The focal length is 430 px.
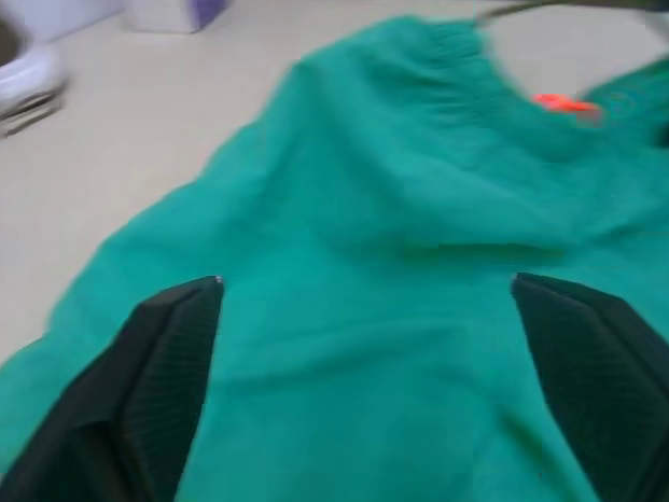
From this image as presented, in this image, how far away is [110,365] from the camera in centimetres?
6.4

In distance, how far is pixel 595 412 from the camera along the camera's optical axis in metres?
0.071

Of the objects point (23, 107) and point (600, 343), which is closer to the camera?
point (600, 343)

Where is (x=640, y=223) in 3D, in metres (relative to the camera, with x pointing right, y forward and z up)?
(0.171, 0.234, 0.015)

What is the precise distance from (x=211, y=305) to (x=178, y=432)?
28 millimetres

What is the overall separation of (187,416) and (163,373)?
14 mm

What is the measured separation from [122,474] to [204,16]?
2.054ft

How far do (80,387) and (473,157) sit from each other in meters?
0.254

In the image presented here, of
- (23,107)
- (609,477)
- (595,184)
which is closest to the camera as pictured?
(609,477)

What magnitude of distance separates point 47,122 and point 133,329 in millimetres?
436

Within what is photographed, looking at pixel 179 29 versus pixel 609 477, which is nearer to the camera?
pixel 609 477

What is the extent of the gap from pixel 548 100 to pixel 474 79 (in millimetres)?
63

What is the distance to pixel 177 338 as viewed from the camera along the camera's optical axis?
0.073m

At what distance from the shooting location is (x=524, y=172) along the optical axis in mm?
268

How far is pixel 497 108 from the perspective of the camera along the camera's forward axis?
279 millimetres

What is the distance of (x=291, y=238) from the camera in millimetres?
228

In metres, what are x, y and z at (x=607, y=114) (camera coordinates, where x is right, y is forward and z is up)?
(0.188, 0.289, 0.094)

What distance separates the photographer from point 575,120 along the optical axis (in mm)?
273

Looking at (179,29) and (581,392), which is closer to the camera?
(581,392)

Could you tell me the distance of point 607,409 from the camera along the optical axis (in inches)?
2.70

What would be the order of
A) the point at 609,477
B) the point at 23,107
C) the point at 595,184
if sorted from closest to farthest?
1. the point at 609,477
2. the point at 595,184
3. the point at 23,107

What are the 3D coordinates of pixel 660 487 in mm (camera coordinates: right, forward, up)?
(46, 60, -34)

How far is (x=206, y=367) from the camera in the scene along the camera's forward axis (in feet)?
0.289
